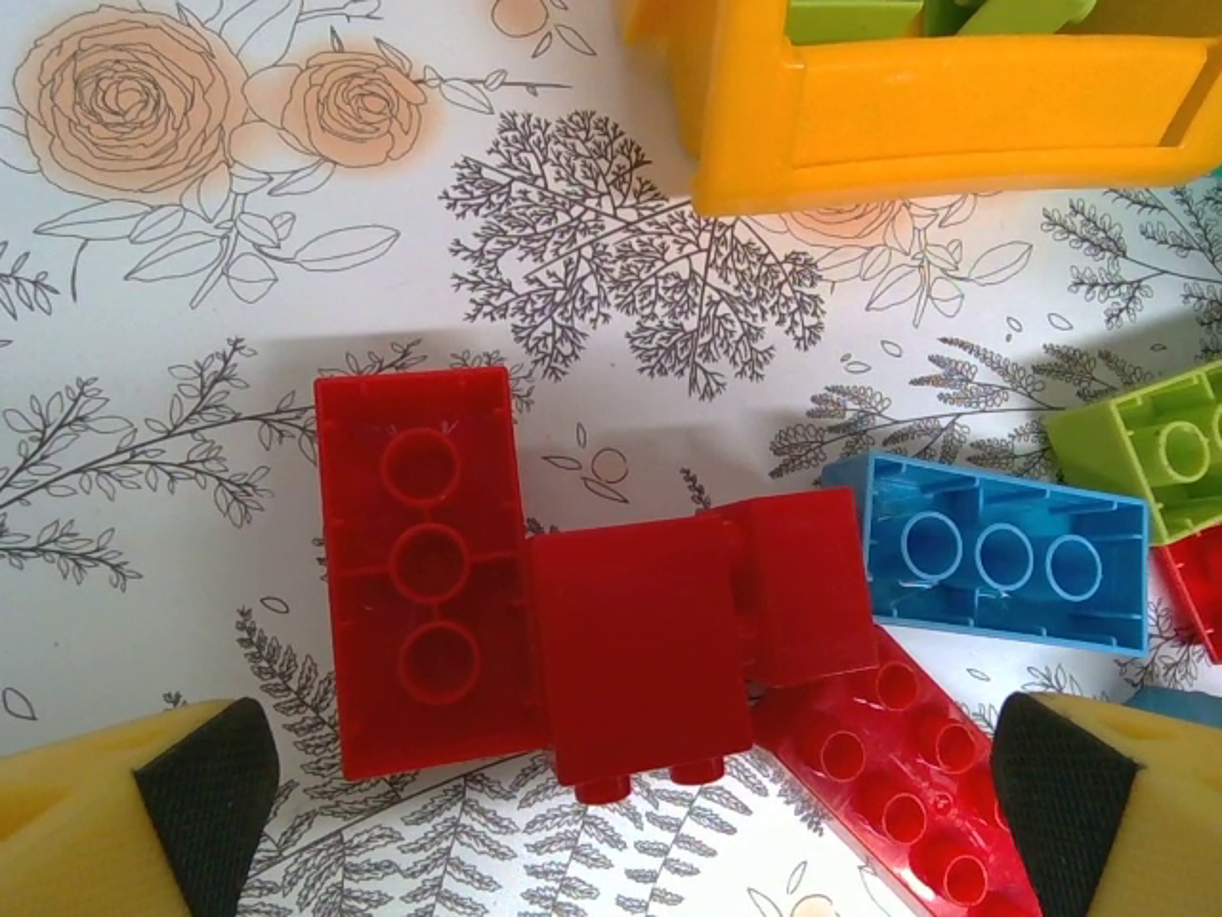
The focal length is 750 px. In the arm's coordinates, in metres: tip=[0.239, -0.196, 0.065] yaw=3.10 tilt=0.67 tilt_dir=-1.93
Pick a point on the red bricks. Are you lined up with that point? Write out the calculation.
Red bricks: at (631, 652)
Where the gripper would land if lowered vertically: (597, 708)
Offset right in the picture ≈ 0.006 m
Offset up in the picture ≈ 0.008 m
Picture right, in the arm's axes = (cos(yaw), sin(yaw)) = (cos(3.10), sin(3.10)) = (-0.999, 0.042)
Picture up, in the arm's axes = (-sin(yaw), cos(yaw)) = (-0.042, -0.999)
Move = offset right × picture right + offset up × picture up = 0.006 × (-0.999, 0.042) + 0.008 × (-0.042, -0.999) = (-0.006, -0.008) m
Target = tip + move = (0.239, -0.196) + (-0.006, -0.008) = (0.233, -0.204) m
Length of the move = √((-0.006)² + (-0.008)²) = 0.010 m
Lined up (within 0.02 m)? 0.010 < 0.02, so yes
